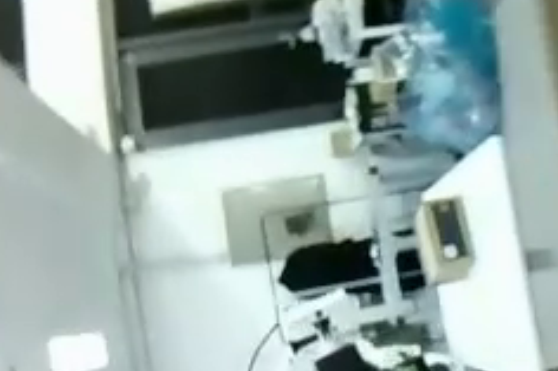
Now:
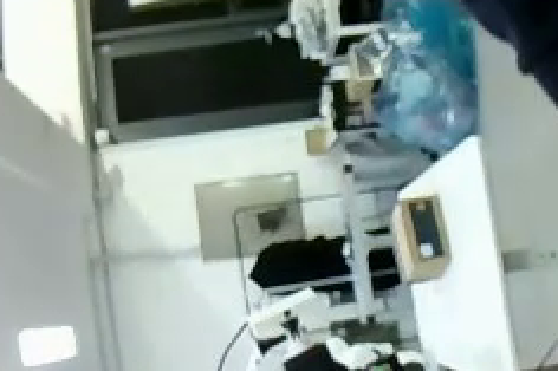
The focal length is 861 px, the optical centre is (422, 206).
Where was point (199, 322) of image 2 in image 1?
[230, 326]
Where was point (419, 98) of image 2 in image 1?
[443, 98]
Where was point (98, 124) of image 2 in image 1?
[123, 132]
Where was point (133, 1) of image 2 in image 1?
[156, 8]
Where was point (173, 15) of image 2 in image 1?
[197, 21]
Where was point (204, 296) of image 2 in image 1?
[234, 300]
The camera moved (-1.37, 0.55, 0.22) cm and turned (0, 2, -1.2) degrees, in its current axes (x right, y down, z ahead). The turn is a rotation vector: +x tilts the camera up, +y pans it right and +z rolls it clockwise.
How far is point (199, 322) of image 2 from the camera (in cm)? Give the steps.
Same point in image 1: (230, 326)
Lens distortion: too large to triangulate
Depth by eye ≈ 445.0 cm
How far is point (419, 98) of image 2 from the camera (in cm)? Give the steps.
Same point in image 1: (443, 98)
Lens distortion: small
Corrected for the turn = (443, 98) rotated by (0, -2, 1.2) degrees = (415, 98)
Parallax in x = 415 − 419 = -4 px, too small to triangulate
Depth by eye ≈ 327.0 cm
